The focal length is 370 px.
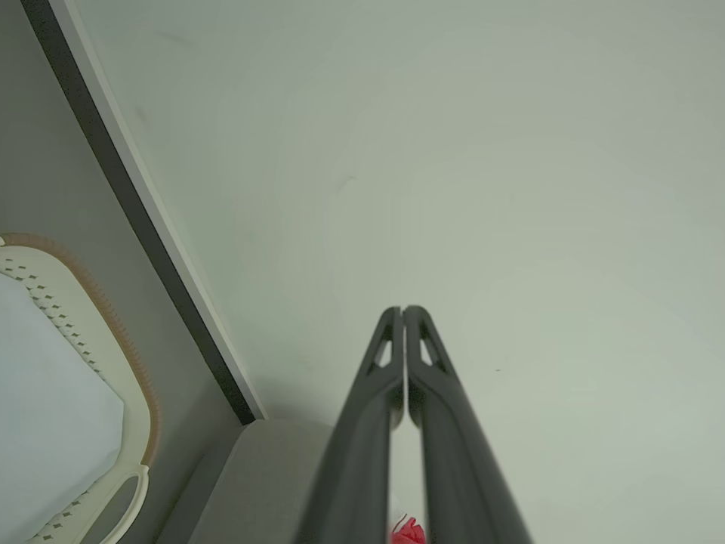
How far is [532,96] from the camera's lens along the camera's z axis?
18.30 inches

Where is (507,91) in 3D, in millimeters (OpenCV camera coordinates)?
(187, -233, 467)

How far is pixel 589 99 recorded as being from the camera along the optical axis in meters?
0.454

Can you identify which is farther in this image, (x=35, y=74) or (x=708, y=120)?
(x=35, y=74)

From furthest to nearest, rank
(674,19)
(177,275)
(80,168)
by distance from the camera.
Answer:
(177,275) > (80,168) > (674,19)

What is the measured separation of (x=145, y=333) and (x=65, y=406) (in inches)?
9.53

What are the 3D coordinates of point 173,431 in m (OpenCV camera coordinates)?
(-0.344, 0.291, 0.687)

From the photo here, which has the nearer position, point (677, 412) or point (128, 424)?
point (128, 424)

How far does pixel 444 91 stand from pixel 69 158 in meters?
0.530

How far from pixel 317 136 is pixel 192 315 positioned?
1.395 feet

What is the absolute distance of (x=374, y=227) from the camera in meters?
0.591

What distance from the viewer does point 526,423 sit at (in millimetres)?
775

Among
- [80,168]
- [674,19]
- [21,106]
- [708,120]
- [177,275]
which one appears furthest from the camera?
[177,275]

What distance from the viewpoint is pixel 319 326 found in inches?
27.98

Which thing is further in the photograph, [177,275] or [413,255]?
[177,275]

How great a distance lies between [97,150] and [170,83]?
0.166 metres

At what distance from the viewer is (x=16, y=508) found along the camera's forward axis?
1.201 ft

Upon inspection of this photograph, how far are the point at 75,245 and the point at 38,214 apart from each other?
2.35 inches

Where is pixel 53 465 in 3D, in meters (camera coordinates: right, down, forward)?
(-0.329, 0.207, 0.399)

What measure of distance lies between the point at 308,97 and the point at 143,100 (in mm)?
235

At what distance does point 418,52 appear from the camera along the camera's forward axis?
462 millimetres

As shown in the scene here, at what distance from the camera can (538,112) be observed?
0.472 metres

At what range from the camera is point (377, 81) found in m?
0.486
